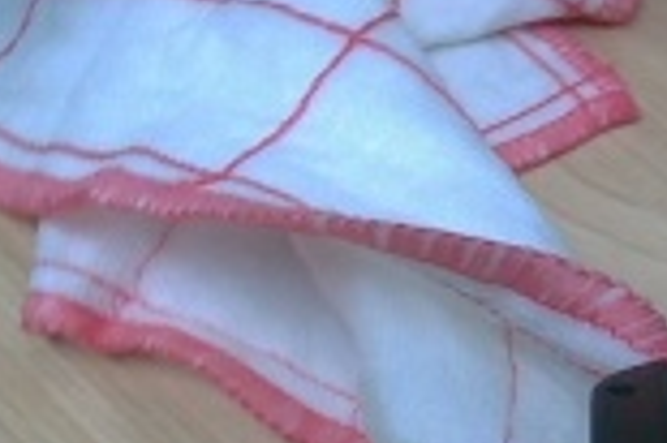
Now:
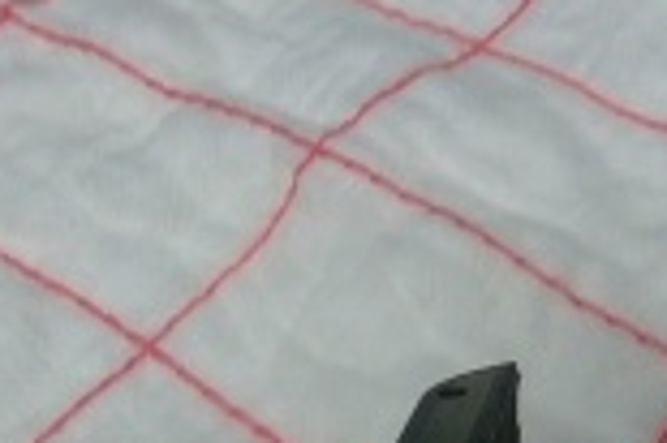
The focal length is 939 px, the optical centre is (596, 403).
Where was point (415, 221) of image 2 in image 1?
hidden
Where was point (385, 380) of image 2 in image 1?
out of view
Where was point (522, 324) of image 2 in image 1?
out of view
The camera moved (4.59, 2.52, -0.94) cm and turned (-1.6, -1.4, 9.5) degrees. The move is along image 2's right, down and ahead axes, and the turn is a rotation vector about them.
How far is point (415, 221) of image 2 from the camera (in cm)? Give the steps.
In image 1: hidden, so can't triangulate
Depth ≈ 16.8 cm
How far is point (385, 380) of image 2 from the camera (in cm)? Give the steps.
In image 1: out of view, so can't triangulate
Depth ≈ 15.1 cm
